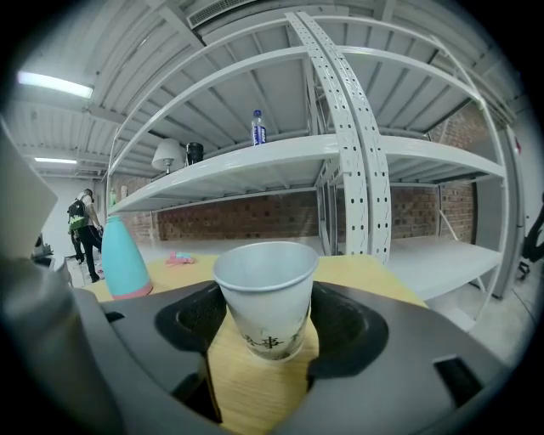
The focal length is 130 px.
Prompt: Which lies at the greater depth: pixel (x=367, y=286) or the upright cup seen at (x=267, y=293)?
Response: pixel (x=367, y=286)

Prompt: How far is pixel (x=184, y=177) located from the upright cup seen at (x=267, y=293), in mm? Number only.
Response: 455

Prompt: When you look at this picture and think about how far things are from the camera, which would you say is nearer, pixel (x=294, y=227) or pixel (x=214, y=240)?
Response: pixel (x=294, y=227)

